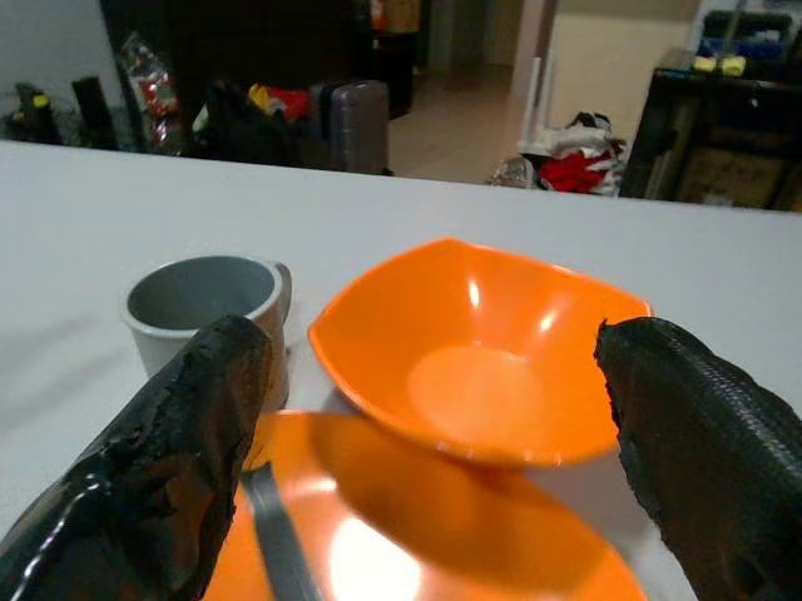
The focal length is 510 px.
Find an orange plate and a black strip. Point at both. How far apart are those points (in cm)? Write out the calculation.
Orange plate: at (460, 343), depth: about 35.8 cm
Black strip: at (282, 554), depth: about 23.3 cm
Offset in the image plane: about 12.8 cm
Depth offset = 35.8 - 23.3 = 12.5 cm
Distance = sqrt(offset in the image plane^2 + depth offset^2) = sqrt(12.8^2 + 12.5^2) = 17.9 cm
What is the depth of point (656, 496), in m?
0.082
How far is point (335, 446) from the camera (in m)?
0.275
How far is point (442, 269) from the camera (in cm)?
36.7
